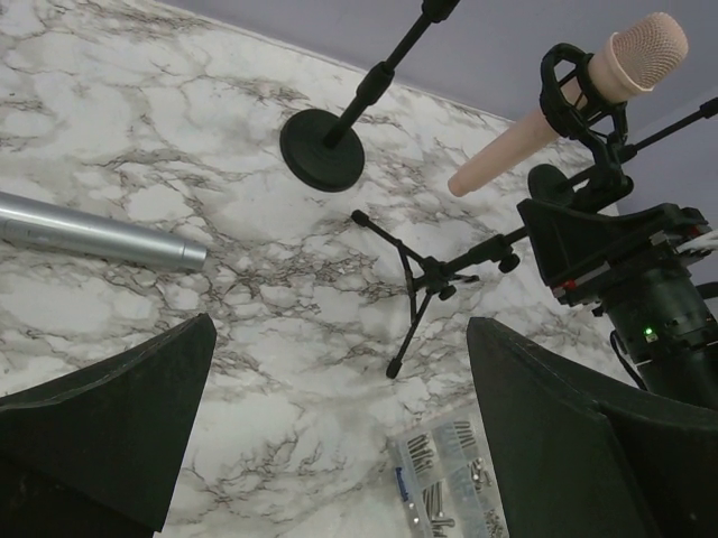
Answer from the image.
Q: How far should the end effector advance along its axis to be level with the silver microphone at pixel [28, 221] (centimeters)? Roughly is fine. Digits only.
A: 17
Q: How far to the left or right of where the gripper is pointing is the silver microphone (centimeters)? Roughly is fine. Digits only. Use signs: + is right.
A: -25
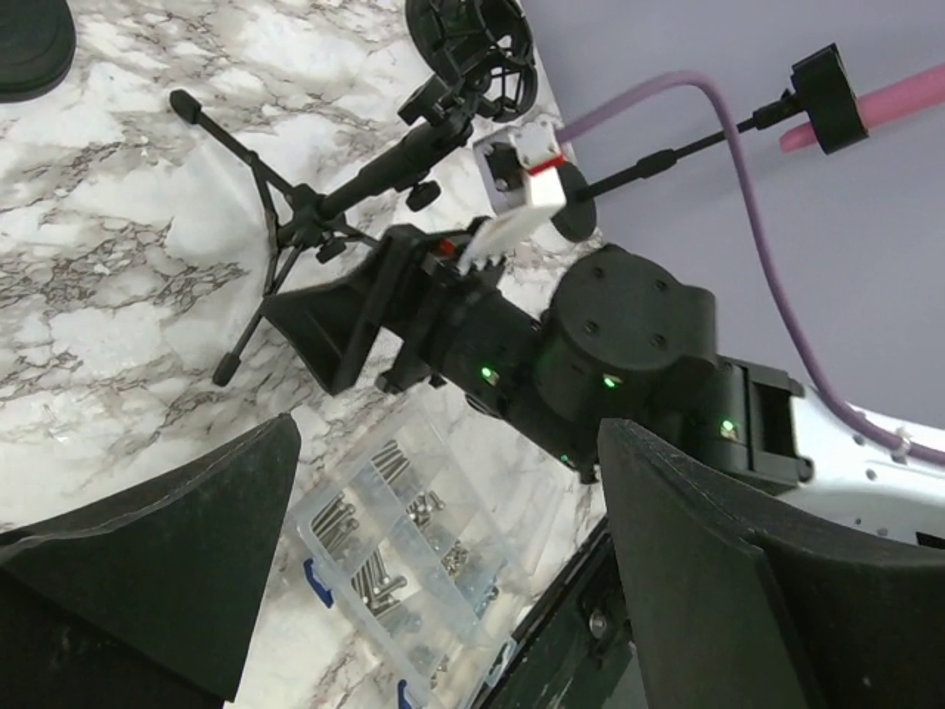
Q: How far should the end effector advance along its axis to be level with the black tripod stand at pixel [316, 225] (centimeters)? Roughly is fine. Digits only.
A: 23
Q: How far to the left or right of where the gripper is pointing is the black tripod stand (centimeters)? Roughly is fine. Digits only. Count right as positive.
A: -10
